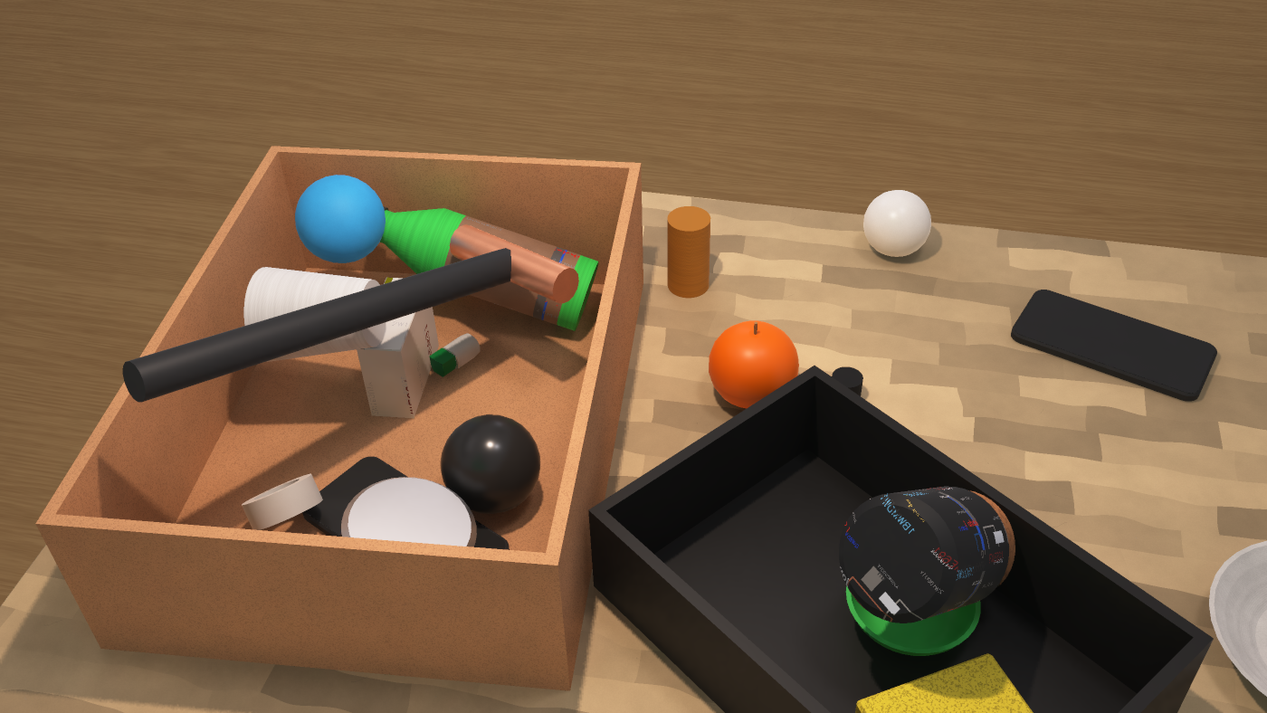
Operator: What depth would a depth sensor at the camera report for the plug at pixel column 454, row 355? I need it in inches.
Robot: About 37.4 inches
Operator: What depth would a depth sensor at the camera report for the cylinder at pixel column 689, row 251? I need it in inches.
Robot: About 39.2 inches
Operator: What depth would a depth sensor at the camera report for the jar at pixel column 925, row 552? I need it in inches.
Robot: About 26.6 inches
